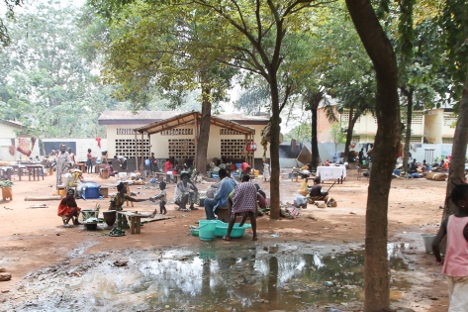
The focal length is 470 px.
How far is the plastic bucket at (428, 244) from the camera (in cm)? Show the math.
Endpoints: (428, 233), (428, 253)
Real span ≈ 35.3 cm
Apparent span = 253 - 233 = 20 px
Distance = focal length · real span / apparent span = 470 · 35.3 / 20 = 829.5 cm
